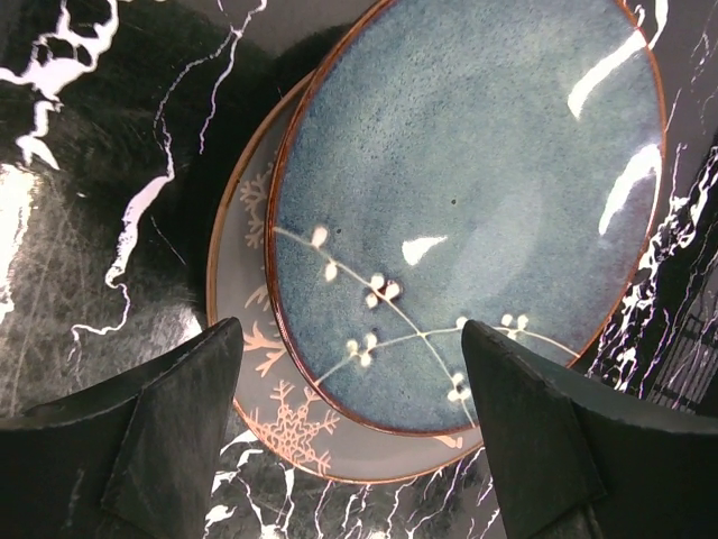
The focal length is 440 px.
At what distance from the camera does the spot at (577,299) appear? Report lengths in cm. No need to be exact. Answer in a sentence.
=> It's roughly 25 centimetres from the lens.
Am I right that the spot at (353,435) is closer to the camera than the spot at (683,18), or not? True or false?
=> True
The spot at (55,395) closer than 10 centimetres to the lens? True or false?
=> False
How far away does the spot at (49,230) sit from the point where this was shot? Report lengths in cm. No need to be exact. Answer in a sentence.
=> I'd estimate 16 centimetres.
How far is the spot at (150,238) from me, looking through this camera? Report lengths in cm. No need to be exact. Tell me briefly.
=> About 17 centimetres.
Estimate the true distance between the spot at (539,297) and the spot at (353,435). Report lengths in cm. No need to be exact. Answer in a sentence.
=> It's about 12 centimetres.
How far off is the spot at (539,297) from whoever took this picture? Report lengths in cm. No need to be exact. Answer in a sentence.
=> I'd estimate 24 centimetres.
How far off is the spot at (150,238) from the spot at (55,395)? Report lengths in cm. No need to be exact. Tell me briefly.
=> Roughly 7 centimetres in a straight line.
